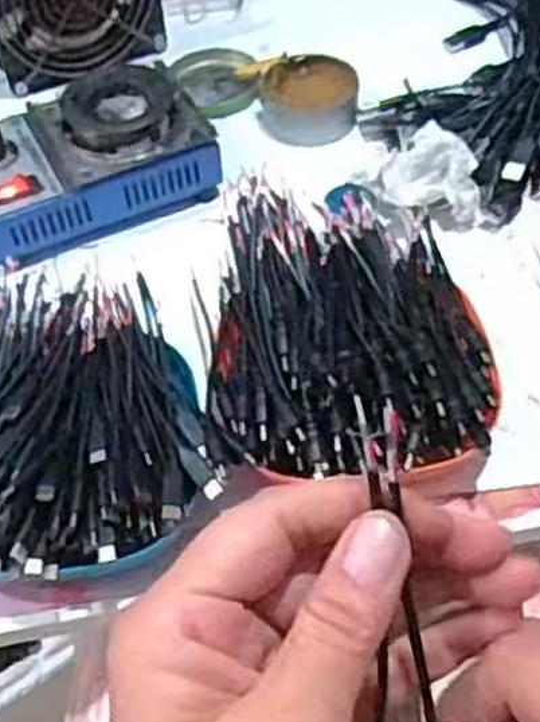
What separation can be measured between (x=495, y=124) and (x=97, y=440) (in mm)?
342

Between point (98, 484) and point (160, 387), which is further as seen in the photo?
point (160, 387)

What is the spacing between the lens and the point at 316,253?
514mm

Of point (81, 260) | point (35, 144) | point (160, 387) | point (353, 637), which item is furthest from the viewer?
point (35, 144)

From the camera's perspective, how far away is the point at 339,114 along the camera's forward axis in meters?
0.653

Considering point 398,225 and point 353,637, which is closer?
point 353,637

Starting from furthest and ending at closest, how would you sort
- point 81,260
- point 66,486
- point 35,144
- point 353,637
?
1. point 35,144
2. point 81,260
3. point 66,486
4. point 353,637

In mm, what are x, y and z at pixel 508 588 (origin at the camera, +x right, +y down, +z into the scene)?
(61, 58, 249)

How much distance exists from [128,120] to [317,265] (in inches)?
6.90

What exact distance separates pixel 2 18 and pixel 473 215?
0.335 m

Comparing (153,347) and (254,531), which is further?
(153,347)

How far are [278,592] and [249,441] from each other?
0.208 metres

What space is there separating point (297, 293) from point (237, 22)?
13.39 inches

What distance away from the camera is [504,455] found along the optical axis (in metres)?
0.490

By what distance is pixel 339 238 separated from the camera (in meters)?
0.522

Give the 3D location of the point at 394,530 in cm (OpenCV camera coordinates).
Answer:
(3.0, 4.1, 23.6)

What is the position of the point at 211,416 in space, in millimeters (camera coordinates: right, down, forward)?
(-27, 26, 462)

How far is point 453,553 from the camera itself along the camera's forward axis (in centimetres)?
24.4

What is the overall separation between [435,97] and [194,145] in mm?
168

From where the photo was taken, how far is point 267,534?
23.5 cm

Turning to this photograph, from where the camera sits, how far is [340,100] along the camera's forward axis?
64.9 cm

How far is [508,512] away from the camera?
468mm

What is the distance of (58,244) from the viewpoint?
1.925 ft
